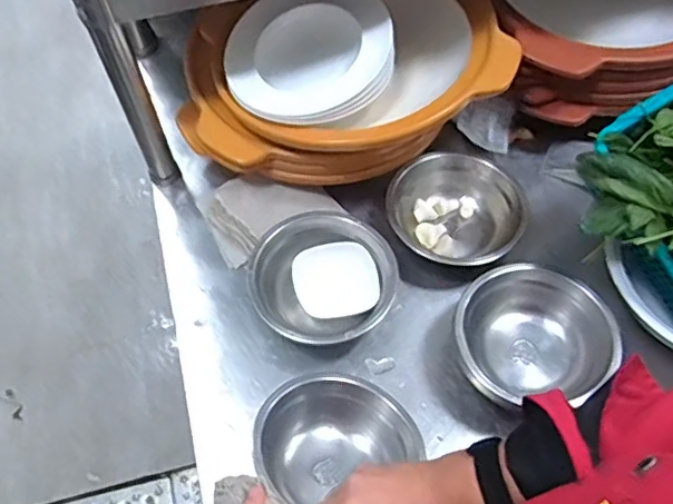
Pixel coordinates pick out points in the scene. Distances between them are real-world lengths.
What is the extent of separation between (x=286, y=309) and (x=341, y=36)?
1.146 ft

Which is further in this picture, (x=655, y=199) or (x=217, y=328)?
(x=217, y=328)

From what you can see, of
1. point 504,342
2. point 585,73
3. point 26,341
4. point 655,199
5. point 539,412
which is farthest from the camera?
point 26,341

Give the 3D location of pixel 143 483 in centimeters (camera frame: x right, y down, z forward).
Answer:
(-46.0, 55.0, 147.7)

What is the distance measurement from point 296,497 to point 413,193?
16.96 inches

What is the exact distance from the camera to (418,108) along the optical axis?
33.17 inches

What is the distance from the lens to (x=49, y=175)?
6.540 ft

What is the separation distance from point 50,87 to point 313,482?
2086 millimetres

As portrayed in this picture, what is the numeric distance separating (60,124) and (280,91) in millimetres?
1625

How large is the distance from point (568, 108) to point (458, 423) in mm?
463

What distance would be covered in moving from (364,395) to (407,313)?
5.72 inches

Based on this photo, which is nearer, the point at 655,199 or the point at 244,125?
the point at 655,199

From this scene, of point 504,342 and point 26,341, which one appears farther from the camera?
point 26,341

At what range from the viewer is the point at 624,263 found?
2.435 feet

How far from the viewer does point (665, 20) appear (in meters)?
0.907

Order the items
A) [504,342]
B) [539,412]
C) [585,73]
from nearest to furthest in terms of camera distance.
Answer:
[539,412] < [504,342] < [585,73]

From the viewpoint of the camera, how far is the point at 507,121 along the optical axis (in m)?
0.940

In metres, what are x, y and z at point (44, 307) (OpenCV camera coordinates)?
(-0.815, 0.156, 1.746)

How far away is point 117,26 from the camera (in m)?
0.676

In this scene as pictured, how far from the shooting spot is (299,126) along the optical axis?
788 millimetres

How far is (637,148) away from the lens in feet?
2.341

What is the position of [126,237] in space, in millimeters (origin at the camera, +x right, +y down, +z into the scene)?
(-613, -41, 1840)

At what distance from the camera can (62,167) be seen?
6.578 feet
